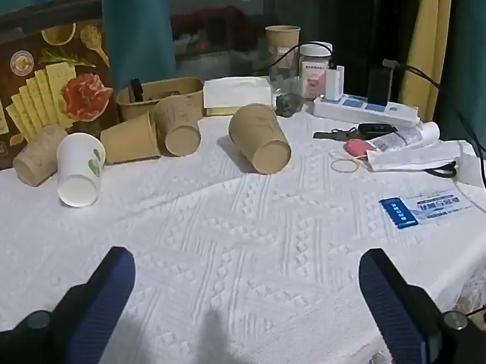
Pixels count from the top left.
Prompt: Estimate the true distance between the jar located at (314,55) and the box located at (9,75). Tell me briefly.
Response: roughly 553 millimeters

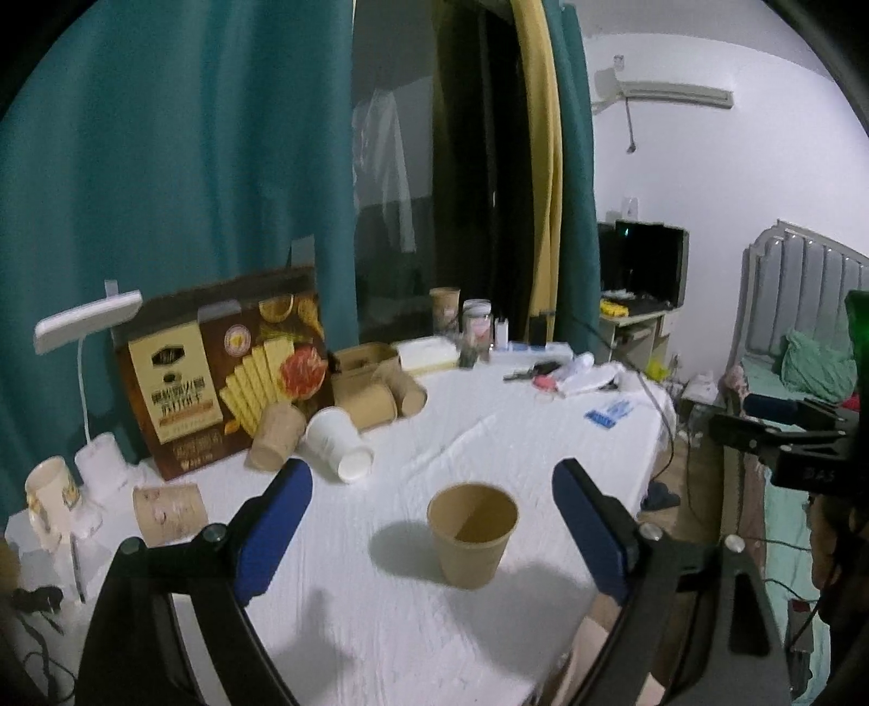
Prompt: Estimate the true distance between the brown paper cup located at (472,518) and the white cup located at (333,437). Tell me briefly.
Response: roughly 203 millimeters

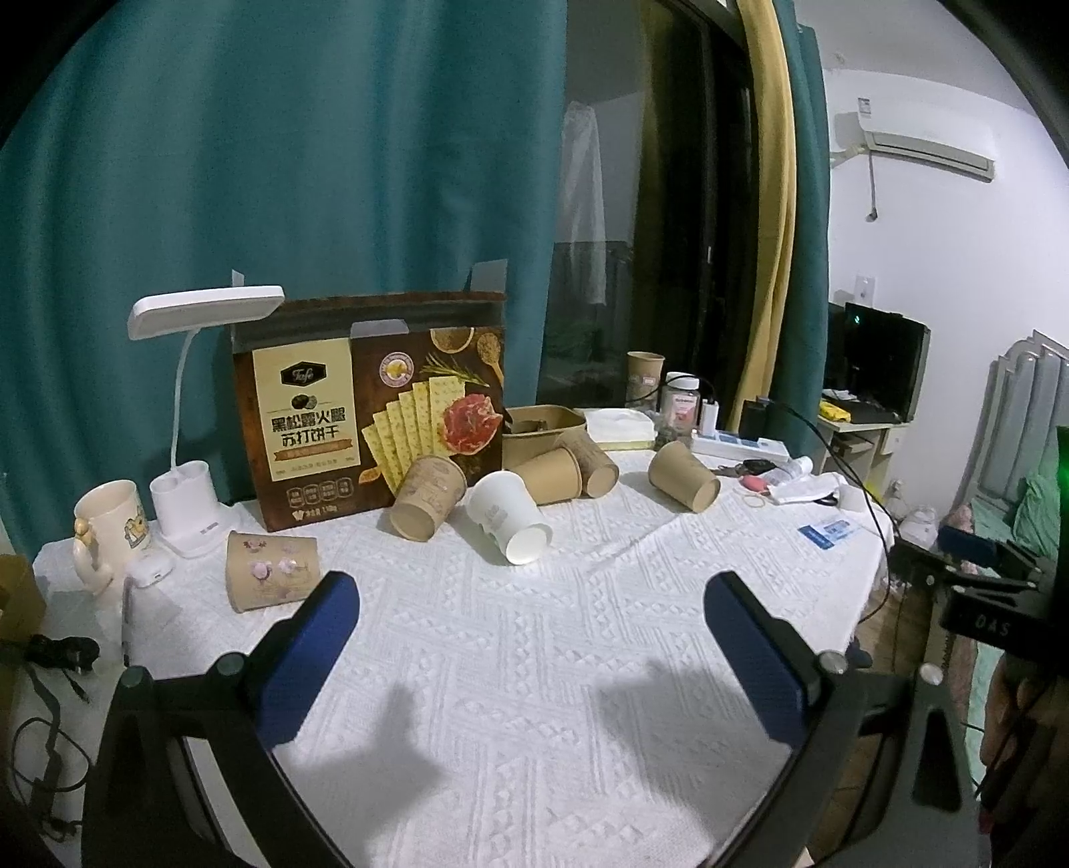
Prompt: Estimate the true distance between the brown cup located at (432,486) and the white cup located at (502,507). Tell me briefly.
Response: roughly 87 millimeters

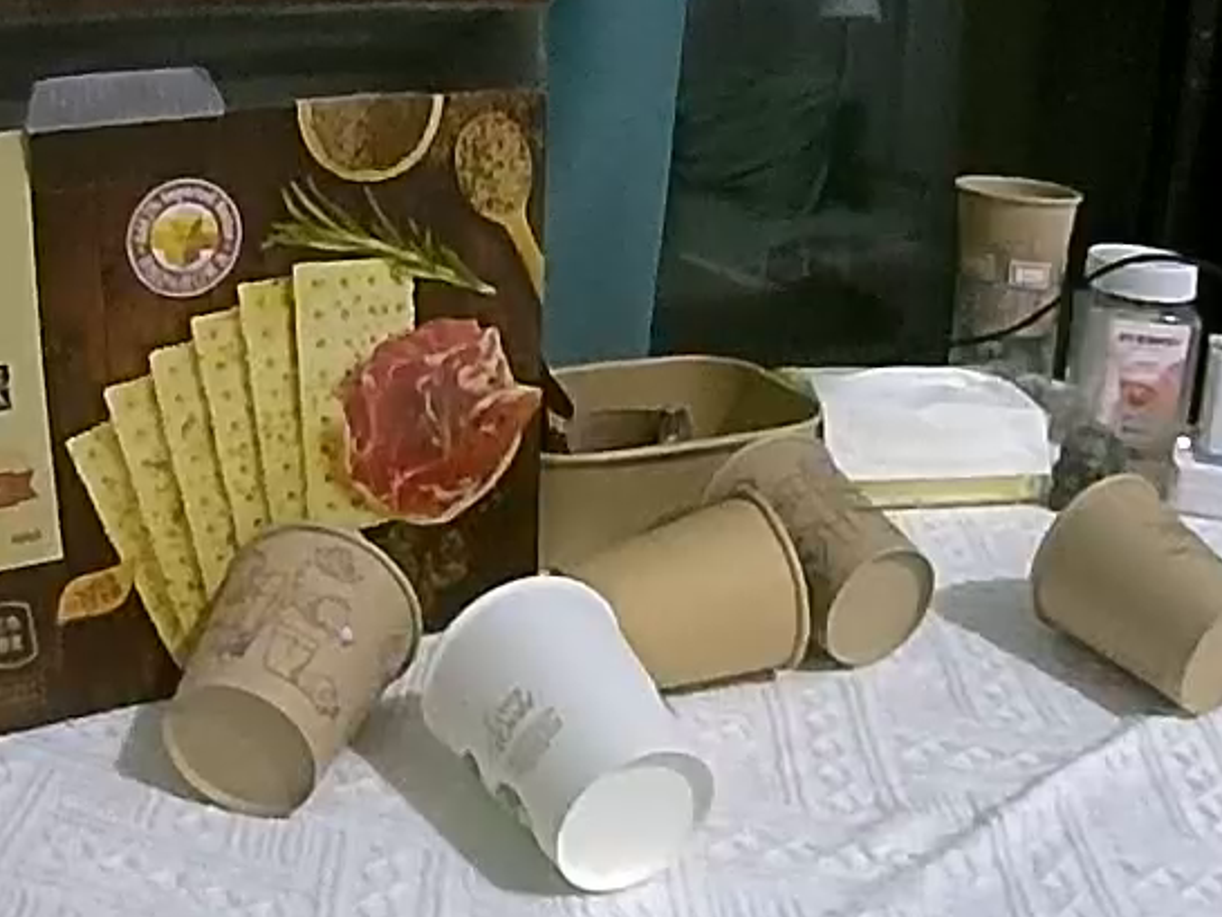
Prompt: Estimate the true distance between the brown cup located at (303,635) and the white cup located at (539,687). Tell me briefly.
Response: roughly 83 millimeters

